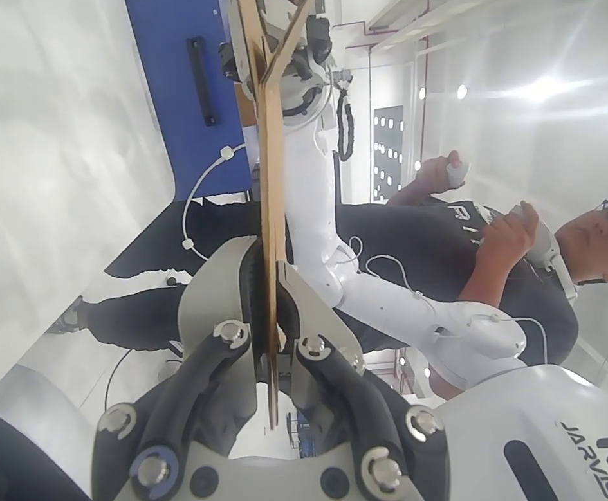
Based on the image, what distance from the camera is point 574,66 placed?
14.545 feet

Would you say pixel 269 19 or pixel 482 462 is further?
pixel 482 462

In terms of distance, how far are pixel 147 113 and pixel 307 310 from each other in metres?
0.549

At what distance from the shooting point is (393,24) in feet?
22.210

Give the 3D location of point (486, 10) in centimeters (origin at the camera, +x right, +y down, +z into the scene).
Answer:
(313.0, -411.9, 548.3)

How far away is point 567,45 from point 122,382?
6547mm

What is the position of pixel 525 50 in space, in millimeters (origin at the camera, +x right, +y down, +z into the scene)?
(3462, -3127, 5020)

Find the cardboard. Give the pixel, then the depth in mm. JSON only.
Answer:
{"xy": [269, 186], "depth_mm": 119}

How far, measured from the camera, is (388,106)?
7242 mm

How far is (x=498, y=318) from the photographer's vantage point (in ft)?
1.653

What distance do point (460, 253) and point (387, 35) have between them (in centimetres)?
789.1

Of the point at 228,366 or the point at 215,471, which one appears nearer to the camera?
the point at 215,471

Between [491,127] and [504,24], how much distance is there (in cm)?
160.5

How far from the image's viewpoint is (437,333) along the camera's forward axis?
540 mm

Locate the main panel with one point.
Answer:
(293, 26)

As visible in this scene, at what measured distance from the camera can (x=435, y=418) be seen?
2.97 inches

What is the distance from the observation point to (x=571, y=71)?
4485mm

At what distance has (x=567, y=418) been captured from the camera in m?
0.302
